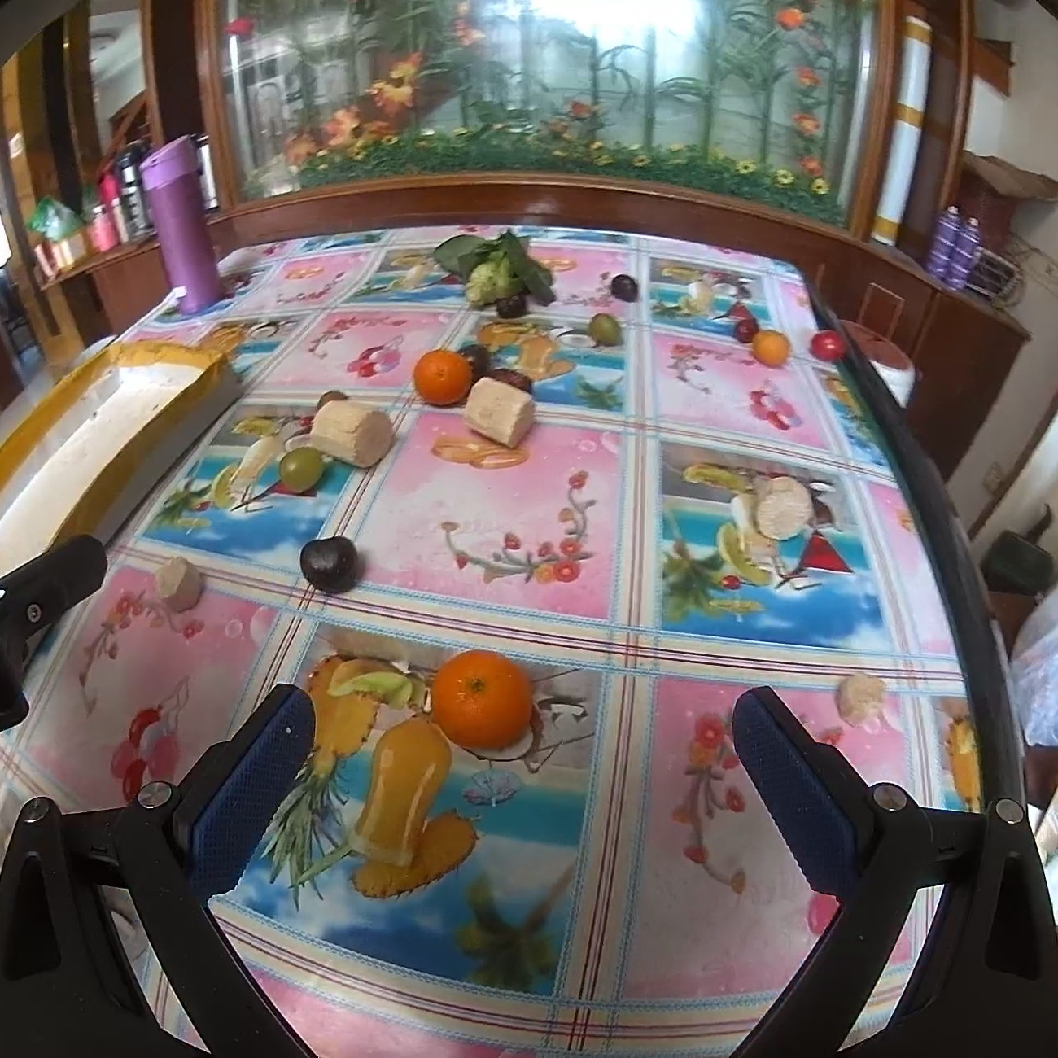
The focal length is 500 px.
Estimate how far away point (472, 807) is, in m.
0.16
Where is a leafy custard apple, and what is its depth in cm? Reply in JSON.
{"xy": [495, 270], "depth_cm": 38.2}
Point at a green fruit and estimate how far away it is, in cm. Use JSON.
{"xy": [301, 469], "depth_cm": 24.5}
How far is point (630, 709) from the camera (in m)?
0.18
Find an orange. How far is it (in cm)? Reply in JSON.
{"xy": [483, 700], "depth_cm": 15.8}
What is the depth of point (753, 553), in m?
0.23
